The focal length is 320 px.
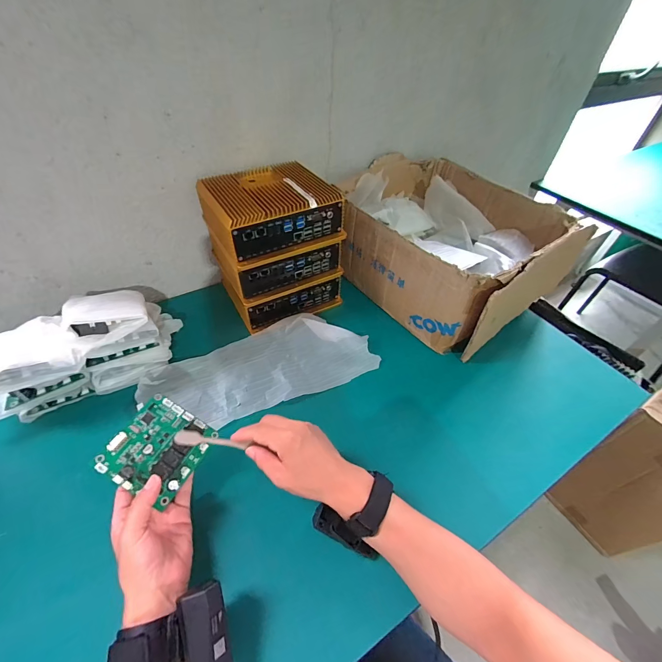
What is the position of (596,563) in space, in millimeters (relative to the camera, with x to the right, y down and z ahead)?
(782, 684, 954)

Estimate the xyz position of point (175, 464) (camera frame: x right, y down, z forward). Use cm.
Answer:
(-16.7, 14.3, 34.8)

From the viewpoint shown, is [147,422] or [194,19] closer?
[147,422]

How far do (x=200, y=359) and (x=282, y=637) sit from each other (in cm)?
36.9

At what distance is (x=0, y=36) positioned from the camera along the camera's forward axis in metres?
0.339

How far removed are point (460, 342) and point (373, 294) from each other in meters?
0.182

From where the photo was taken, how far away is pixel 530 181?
105.5 cm

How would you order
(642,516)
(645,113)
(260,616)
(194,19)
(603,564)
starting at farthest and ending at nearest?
(645,113) → (603,564) → (642,516) → (194,19) → (260,616)

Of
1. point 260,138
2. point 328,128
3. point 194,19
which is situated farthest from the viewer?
point 328,128

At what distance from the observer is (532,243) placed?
0.644 meters

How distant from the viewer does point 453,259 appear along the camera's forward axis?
0.549 meters

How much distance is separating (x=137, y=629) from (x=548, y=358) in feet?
2.062

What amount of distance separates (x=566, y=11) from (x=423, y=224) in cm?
56.7

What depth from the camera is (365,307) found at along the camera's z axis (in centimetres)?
62.6

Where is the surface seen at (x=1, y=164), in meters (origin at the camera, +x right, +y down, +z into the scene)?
(-0.408, -0.207, 0.402)

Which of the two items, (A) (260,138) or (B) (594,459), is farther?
(B) (594,459)

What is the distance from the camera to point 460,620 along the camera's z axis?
291 millimetres

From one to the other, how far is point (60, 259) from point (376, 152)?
0.609 metres

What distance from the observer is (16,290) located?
0.495 metres

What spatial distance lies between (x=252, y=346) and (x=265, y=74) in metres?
0.417

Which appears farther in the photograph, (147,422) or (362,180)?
(362,180)

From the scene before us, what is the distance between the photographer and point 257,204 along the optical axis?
457mm

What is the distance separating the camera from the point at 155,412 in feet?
1.230
